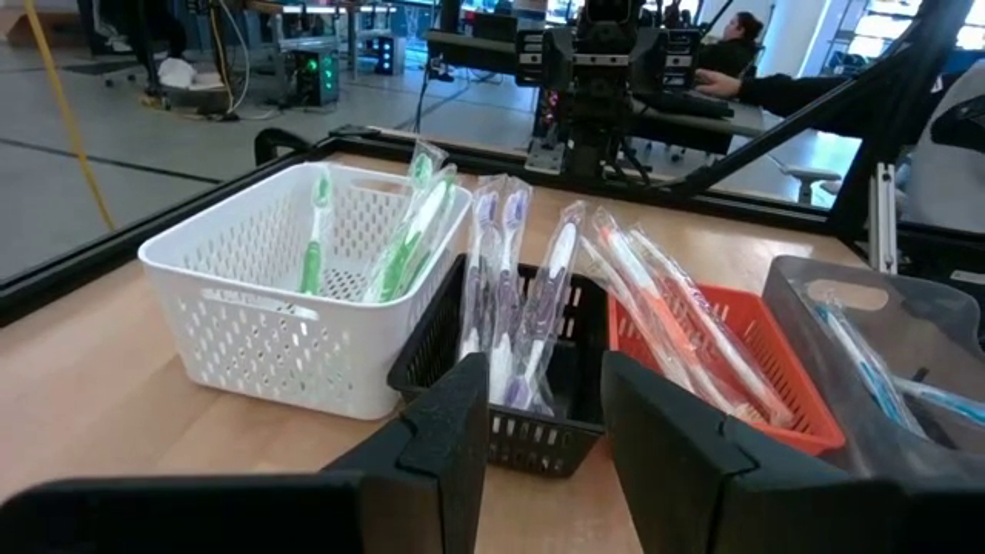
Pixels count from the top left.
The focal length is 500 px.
Question: Moving forward 0.4 m along where it's aimed, does the hand stay short of the black bin @ <439, 333>? True or false?
Answer: false

Question: Would lining up on the white bin @ <231, 308> mean heading right? True or false?
Answer: false

Question: need to line up on the orange bin @ <791, 400>, how much each way
Answer: right: 0.154 m, down: 0.101 m

Question: What is the forward (approach-axis) distance from the jaw tips to the white bin @ <231, 308>?
Answer: 0.126 m

Question: In which direction and by how much should the end effector translate sideways to align with the black bin @ <439, 333>?
Answer: left: 0.046 m

Question: How far away along the pointing direction is the orange bin @ <791, 400> from the gripper fingertips?
Answer: 0.141 m

